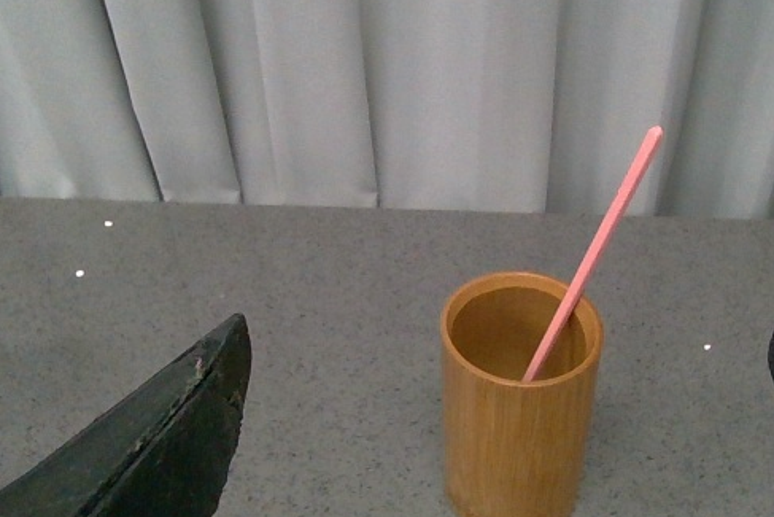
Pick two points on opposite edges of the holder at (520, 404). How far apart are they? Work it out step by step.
Actual span ≈ 7.4 cm
Edge pixels: (444, 407), (592, 407)
Span in the image = 592 − 444 = 148 px
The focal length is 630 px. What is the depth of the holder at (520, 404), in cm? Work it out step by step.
Distance = focal length × actual span / span in the image = 630 × 7.4 / 148 = 31.5 cm
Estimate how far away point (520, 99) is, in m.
0.576
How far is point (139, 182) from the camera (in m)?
0.646
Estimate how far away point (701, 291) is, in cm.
53.2
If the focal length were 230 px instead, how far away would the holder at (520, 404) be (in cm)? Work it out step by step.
Distance = focal length × actual span / span in the image = 230 × 7.4 / 148 = 11.5 cm
